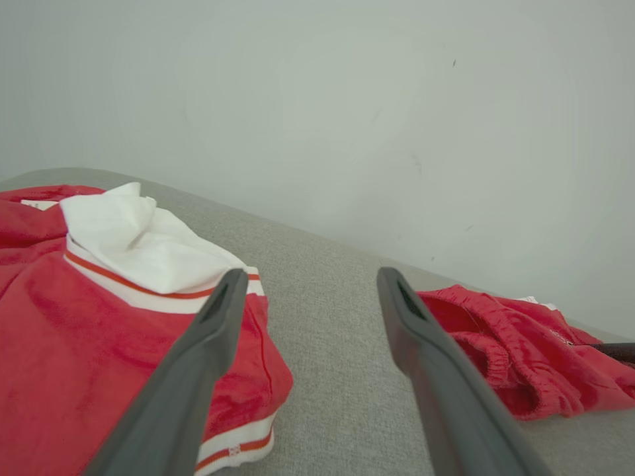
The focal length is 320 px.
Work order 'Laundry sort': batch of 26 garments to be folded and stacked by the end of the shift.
From where the camera stands, is the crumpled garment @ (x=13, y=298) or the spot @ (x=508, y=343) closer? the crumpled garment
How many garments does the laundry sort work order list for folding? The work order lists 26 garments.
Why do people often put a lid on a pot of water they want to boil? A lid traps heat, so the water boils sooner.
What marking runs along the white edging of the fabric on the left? A thin reddish-orange stripe runs along the white edging.
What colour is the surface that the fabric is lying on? Grey.
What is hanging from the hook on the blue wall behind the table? The wall is pale grey, with no hook visible.
